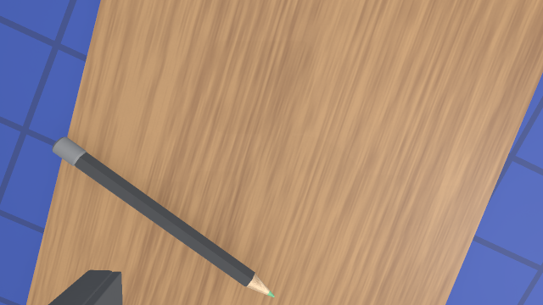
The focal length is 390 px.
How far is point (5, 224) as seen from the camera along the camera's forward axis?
0.657 ft

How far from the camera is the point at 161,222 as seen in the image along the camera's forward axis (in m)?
0.189

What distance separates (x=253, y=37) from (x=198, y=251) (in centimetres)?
10.8

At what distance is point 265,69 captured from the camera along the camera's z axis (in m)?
0.187

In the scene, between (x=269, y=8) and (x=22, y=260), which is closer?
(x=269, y=8)

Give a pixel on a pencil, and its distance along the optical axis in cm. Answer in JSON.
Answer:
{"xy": [158, 213], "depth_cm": 18.8}

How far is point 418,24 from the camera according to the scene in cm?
18.4

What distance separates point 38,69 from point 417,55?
0.605 feet

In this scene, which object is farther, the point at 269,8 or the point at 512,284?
the point at 512,284

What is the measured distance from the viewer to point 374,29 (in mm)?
185

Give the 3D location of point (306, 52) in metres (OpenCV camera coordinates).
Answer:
(0.017, -0.048, 0.186)

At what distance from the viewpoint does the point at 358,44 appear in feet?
0.609

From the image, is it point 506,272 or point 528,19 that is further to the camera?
point 506,272

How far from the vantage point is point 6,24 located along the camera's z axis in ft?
0.608

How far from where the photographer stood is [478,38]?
7.30 inches

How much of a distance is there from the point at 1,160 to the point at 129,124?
0.069 meters

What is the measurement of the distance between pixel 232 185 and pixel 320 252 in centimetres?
5.8

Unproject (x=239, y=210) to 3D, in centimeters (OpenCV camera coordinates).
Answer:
(-1.6, 3.0, 19.8)
